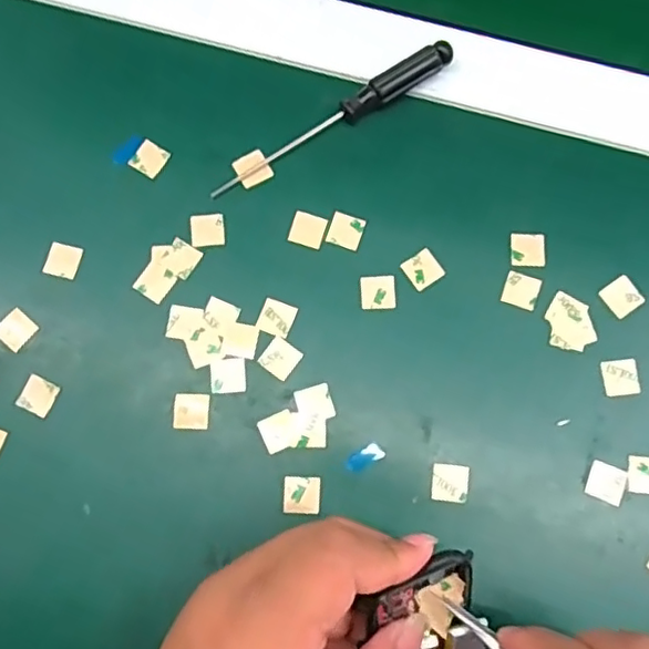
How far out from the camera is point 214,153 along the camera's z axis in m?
0.32

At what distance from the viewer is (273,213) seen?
314mm

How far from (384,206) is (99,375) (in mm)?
154

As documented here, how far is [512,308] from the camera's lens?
30.2 cm

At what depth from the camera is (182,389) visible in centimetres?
29.6

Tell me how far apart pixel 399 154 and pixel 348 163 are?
0.03m

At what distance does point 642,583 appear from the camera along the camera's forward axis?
0.910 ft

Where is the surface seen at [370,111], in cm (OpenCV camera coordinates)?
(2.2, -10.3, 31.9)

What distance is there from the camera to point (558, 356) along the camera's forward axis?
297 mm

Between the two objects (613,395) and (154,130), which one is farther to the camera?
(154,130)

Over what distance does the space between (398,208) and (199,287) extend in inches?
3.94

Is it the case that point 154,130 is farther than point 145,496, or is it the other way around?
point 154,130

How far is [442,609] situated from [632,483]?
4.03 inches

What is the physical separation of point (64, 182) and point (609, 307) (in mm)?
264

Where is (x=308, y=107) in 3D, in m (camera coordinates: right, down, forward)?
(-0.008, -0.106, 0.325)

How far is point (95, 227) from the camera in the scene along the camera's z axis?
0.32 metres

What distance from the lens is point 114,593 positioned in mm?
279

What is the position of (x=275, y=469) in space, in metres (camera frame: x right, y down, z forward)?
(-0.022, 0.063, 0.289)

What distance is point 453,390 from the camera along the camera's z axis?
0.29m

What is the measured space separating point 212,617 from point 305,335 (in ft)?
0.42
